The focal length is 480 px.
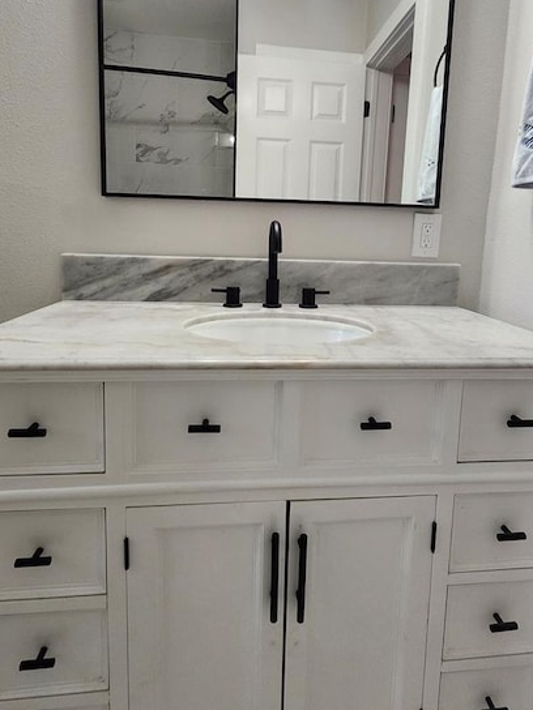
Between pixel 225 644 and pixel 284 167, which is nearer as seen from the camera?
pixel 225 644

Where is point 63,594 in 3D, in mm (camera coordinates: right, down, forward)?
(-322, 374, 855)

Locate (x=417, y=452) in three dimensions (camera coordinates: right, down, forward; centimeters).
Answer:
(26, 16, 85)

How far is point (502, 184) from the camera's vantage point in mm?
1241

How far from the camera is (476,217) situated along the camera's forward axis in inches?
51.8

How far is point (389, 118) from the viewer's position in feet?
4.01

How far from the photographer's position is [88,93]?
118 centimetres

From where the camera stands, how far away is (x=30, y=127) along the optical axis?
46.8 inches

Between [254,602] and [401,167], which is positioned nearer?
[254,602]

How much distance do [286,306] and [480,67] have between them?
855 millimetres

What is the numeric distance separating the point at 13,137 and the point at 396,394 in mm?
1123

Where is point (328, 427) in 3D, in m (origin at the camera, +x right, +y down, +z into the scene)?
(0.11, 0.11, 0.82)

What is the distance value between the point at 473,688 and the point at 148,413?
800 mm

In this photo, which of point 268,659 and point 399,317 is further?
point 399,317

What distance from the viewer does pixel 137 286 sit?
128 centimetres

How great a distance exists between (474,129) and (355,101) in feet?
1.17

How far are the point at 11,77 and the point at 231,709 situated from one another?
4.73 feet

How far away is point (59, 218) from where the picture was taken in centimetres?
126

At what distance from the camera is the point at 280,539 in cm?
86

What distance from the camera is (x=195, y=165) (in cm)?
122

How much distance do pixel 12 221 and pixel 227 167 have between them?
57 centimetres
